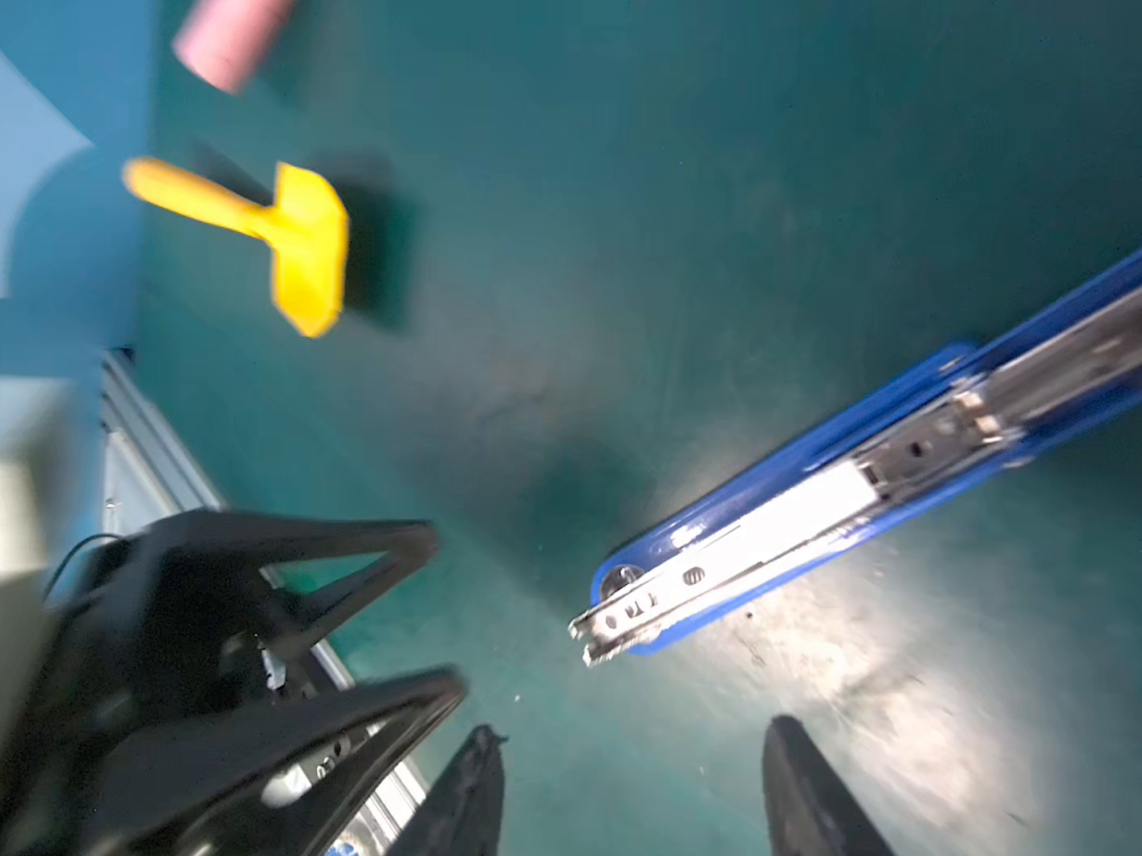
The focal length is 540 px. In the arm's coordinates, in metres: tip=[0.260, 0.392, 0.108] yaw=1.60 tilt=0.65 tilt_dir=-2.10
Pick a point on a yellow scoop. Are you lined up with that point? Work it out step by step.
Yellow scoop: pixel (300, 225)
Where the gripper would land if lowered straight down: (752, 595)
Offset right in the image: about -0.244 m
Offset up in the image: about 0.125 m
Image right, in the arm's axes = (cos(yaw), sin(yaw)) = (cos(1.60), sin(1.60)) = (-0.029, 1.000)
Image up, in the arm's axes = (-sin(yaw), cos(yaw)) = (-1.000, -0.029)
Move = offset right * image right + offset up * image up = -0.244 * (-0.029, 1.000) + 0.125 * (-1.000, -0.029) = (-0.118, -0.248) m
Goal = tip + move = (0.260, 0.392) + (-0.118, -0.248) = (0.142, 0.144) m
Length of the move = sqrt((-0.118)^2 + (-0.248)^2) = 0.275 m
Lined up (within 0.02 m)? 0.275 >= 0.02, so no
